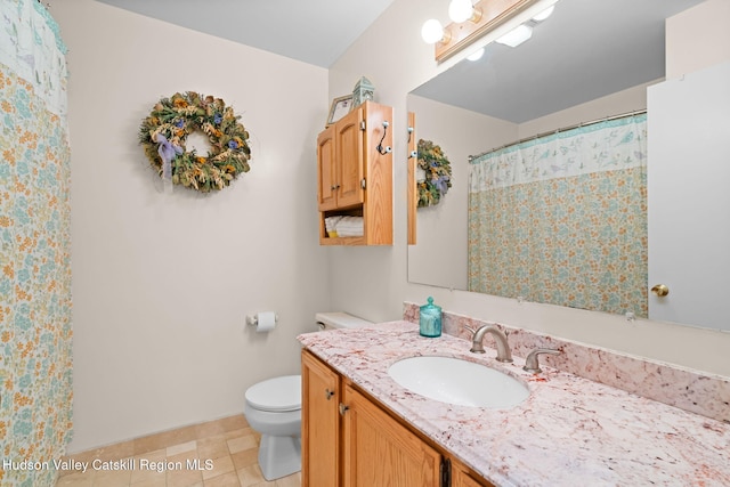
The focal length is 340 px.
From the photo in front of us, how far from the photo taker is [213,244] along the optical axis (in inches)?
86.7

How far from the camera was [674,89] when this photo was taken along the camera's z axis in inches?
33.0

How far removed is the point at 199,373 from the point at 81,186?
50.8 inches

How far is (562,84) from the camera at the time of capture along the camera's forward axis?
1.08m

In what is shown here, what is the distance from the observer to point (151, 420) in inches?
79.7

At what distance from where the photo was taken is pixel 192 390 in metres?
2.14

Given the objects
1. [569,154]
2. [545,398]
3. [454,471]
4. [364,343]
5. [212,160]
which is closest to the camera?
[454,471]

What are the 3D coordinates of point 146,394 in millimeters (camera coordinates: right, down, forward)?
(-1311, 903, 2020)

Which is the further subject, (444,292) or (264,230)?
(264,230)

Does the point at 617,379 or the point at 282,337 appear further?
the point at 282,337

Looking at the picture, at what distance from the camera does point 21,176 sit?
1.28 meters

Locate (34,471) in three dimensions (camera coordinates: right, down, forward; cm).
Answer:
(-130, 90, 133)

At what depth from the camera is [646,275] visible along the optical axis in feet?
2.93

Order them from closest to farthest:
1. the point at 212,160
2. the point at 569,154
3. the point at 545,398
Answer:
1. the point at 545,398
2. the point at 569,154
3. the point at 212,160

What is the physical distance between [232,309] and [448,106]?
5.94ft

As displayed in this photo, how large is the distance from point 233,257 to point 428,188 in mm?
1401

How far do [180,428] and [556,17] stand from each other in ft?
9.07

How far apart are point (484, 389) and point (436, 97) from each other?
4.09 ft

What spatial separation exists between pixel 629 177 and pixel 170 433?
2.59 metres

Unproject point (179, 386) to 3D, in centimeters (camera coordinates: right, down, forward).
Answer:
(-116, 89, 211)

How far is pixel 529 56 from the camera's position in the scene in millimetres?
1189

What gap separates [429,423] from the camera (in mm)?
729

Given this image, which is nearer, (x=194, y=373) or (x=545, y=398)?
(x=545, y=398)
